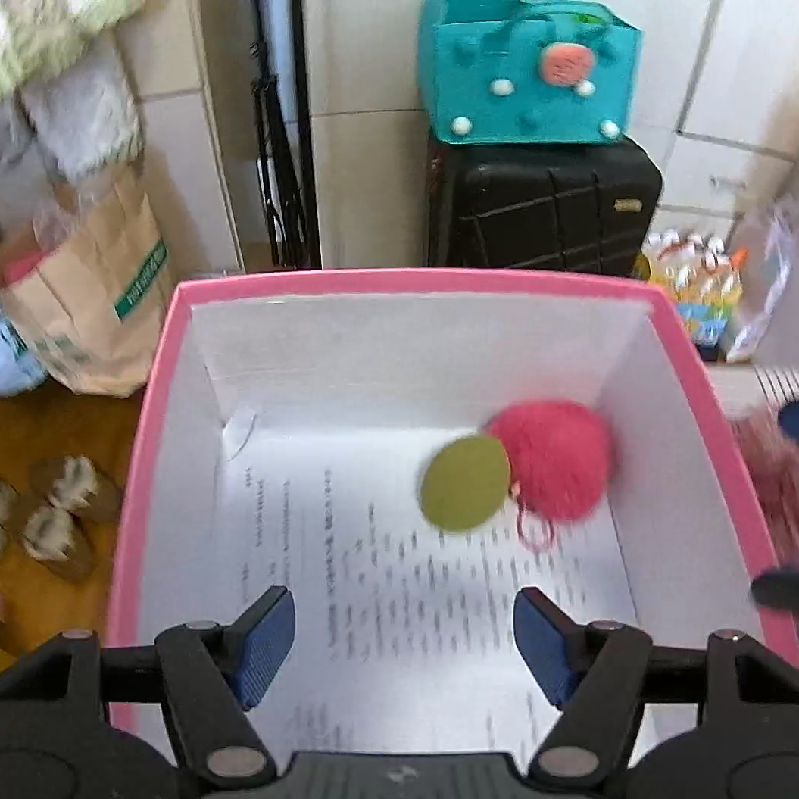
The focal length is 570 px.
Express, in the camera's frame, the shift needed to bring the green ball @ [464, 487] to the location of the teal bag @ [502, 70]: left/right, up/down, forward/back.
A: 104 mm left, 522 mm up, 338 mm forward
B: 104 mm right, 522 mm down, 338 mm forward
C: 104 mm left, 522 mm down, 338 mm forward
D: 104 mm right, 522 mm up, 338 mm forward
D
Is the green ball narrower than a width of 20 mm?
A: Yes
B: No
B
